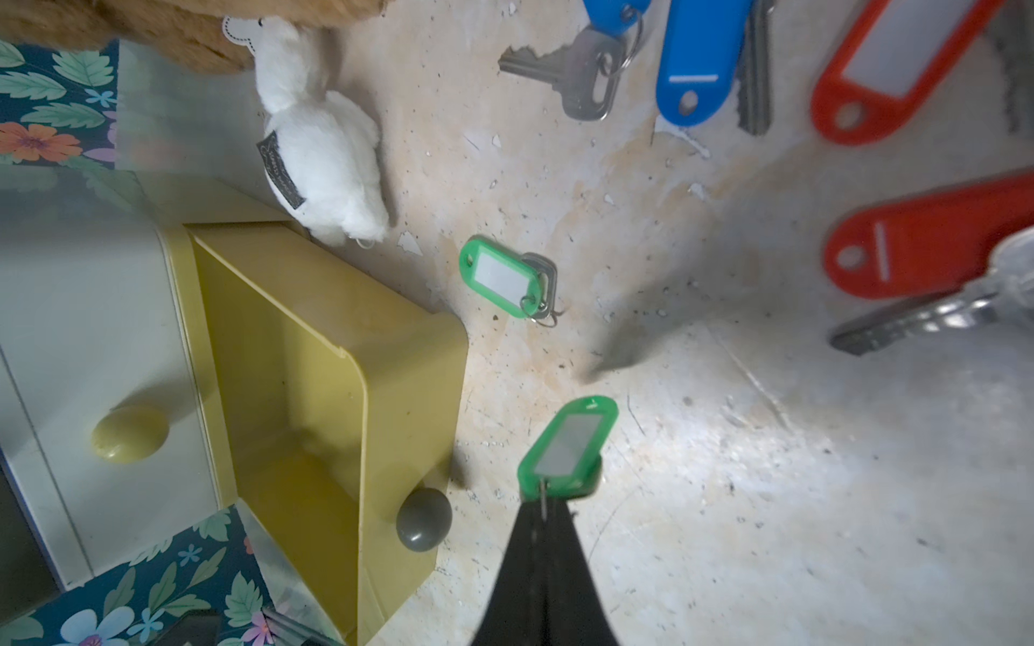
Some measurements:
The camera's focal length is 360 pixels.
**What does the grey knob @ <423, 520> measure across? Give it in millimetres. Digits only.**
28

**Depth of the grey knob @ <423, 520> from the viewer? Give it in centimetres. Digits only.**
18.5

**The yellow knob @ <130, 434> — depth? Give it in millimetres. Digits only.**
192

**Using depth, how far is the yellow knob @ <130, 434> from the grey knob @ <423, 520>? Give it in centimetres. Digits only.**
16.3

